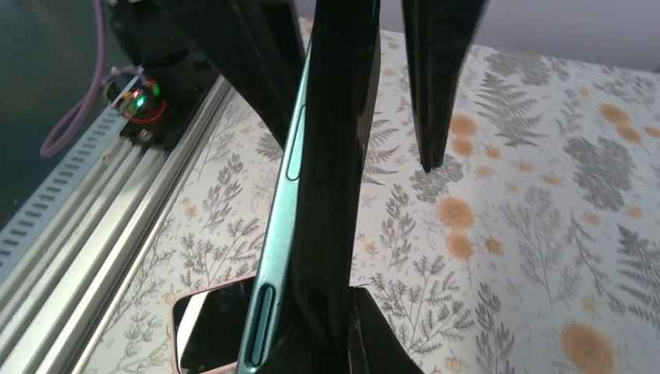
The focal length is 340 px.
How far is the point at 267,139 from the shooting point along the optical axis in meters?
0.44

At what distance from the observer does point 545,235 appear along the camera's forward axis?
37.5 centimetres

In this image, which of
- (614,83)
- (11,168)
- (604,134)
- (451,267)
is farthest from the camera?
(614,83)

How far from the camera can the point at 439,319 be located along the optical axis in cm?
32.0

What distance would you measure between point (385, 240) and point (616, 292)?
24.2 cm

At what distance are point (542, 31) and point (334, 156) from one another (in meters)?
0.69

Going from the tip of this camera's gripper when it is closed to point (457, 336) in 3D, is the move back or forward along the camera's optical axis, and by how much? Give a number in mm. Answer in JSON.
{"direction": "forward", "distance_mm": 217}

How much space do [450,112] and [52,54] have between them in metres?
0.64

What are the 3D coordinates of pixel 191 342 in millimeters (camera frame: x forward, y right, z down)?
(290, -122, 133)

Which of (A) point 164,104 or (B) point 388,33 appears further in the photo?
(B) point 388,33

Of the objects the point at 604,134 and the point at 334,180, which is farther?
the point at 604,134

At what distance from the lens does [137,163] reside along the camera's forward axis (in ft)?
1.35

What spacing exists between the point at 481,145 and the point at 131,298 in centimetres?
44.5

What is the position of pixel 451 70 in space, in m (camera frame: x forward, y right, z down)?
(0.084, 0.030, -0.030)

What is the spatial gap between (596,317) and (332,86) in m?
0.39

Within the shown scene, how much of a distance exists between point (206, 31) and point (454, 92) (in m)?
0.06

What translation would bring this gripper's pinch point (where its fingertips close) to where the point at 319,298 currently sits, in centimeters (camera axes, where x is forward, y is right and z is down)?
(-2.7, -0.4, -1.2)

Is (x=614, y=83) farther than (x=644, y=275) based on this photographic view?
Yes

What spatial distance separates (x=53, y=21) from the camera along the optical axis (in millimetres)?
550

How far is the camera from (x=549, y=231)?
1.238ft

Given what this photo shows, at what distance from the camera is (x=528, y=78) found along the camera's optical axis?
0.53 meters

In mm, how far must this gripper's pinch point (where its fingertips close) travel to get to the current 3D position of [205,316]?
251

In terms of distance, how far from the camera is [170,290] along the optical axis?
0.33 meters

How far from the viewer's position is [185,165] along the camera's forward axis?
40.9cm

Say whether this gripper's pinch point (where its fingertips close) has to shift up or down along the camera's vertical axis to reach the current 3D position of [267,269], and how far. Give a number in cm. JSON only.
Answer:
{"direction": "up", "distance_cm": 1.7}

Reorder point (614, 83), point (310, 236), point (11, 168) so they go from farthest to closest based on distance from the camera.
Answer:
point (614, 83), point (11, 168), point (310, 236)

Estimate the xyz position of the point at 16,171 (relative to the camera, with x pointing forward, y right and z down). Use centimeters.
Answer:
(38.6, -36.7, -2.1)
